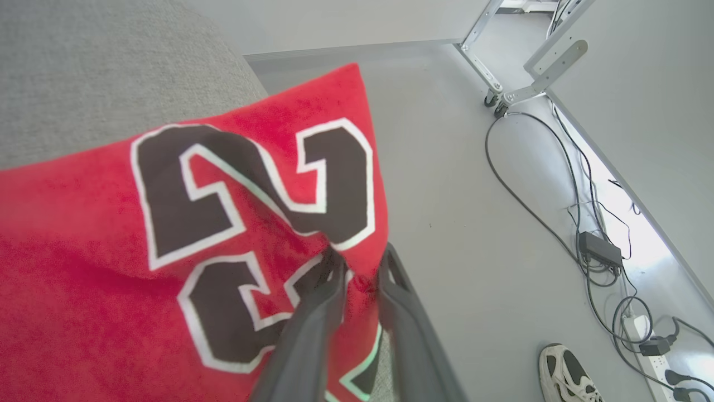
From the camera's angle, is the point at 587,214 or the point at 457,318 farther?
the point at 587,214

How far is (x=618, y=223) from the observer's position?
54.9cm

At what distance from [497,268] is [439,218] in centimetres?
11.7

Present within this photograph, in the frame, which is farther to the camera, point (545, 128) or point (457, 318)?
point (545, 128)

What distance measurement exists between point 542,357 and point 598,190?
1.351 feet

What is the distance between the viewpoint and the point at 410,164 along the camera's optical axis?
0.481m

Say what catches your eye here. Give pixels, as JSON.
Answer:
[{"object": "garment", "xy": [83, 290]}]

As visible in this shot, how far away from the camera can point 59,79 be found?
0.508 feet

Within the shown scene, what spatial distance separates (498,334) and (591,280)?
231 mm

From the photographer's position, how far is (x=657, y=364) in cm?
42.8

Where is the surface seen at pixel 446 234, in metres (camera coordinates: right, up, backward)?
(0.138, -0.053, -0.426)

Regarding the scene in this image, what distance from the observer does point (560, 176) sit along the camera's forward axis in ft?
1.844

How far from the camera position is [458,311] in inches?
14.80

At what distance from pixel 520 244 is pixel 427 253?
0.179 meters

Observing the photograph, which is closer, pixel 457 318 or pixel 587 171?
pixel 457 318

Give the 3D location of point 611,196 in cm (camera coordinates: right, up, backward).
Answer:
(55.0, 0.9, -58.0)

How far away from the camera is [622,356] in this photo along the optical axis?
418 mm

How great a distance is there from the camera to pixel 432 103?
0.563 meters
